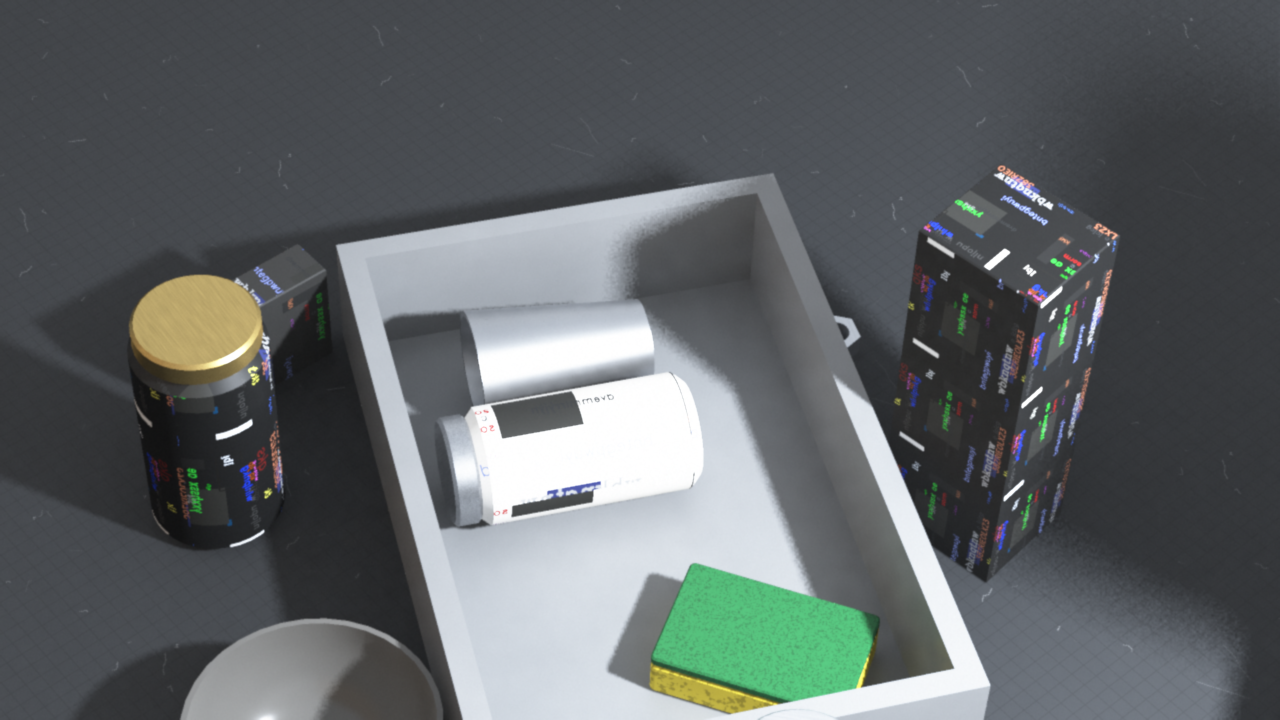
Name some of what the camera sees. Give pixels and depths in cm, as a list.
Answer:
- cup [553, 348]: 157.1 cm
- box [997, 365]: 143.0 cm

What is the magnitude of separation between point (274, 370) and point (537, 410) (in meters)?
0.180

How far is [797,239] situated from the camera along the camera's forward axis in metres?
1.615

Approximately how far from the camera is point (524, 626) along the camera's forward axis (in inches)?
59.53

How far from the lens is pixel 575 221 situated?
1620 mm

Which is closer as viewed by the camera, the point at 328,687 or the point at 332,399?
the point at 328,687

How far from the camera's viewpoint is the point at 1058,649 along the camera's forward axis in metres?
1.515

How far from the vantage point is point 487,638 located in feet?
4.941

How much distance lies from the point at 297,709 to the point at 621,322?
29.1 centimetres

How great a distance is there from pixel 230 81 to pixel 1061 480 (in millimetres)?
608

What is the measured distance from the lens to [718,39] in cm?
184.5

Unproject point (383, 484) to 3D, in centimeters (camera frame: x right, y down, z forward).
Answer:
(-14.3, 7.0, 157.2)

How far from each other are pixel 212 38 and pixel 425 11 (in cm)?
14.1

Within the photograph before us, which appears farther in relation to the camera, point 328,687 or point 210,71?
point 210,71

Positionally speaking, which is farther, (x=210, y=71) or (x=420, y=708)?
(x=210, y=71)

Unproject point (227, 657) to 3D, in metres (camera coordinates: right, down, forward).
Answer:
(-0.210, 0.152, 1.433)

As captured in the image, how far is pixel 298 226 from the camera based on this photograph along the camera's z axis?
1.717 m

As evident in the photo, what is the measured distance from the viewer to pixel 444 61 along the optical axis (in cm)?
182.3
